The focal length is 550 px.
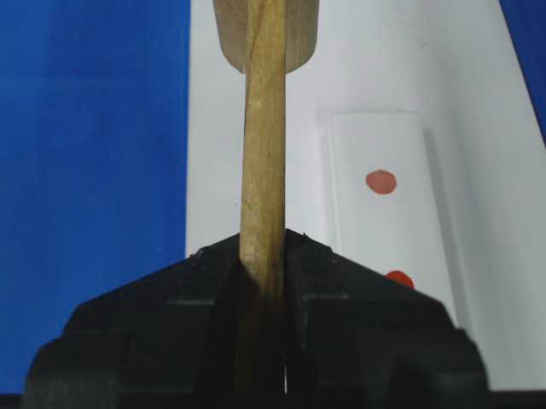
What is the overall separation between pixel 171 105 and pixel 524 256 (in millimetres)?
230

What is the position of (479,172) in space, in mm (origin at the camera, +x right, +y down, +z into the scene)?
(125, -24, 329)

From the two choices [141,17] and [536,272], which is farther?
[141,17]

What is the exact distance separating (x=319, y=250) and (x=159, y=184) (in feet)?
0.74

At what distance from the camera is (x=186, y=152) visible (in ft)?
1.12

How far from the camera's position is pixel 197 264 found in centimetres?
11.2

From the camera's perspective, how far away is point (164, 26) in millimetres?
386

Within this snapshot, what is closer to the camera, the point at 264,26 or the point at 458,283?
the point at 264,26

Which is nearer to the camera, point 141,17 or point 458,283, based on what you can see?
point 458,283

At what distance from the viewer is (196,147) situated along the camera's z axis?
0.34m

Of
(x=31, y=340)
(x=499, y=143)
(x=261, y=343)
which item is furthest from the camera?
(x=499, y=143)

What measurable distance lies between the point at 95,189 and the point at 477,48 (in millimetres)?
266

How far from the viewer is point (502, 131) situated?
343 mm

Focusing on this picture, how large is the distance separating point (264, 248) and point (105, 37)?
0.31 m

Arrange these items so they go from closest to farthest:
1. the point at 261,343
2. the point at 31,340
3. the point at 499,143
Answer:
the point at 261,343
the point at 31,340
the point at 499,143

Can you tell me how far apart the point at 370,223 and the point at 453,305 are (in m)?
0.06

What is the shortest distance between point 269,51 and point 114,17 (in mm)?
292

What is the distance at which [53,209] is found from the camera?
1.062 feet

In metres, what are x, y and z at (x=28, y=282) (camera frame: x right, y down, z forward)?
(-0.132, 0.038, 0.304)

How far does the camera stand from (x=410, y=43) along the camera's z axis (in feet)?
1.23

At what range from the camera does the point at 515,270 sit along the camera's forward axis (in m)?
0.30

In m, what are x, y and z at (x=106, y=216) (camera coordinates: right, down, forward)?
(-0.095, 0.003, 0.321)

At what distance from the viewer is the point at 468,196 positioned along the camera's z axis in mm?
322
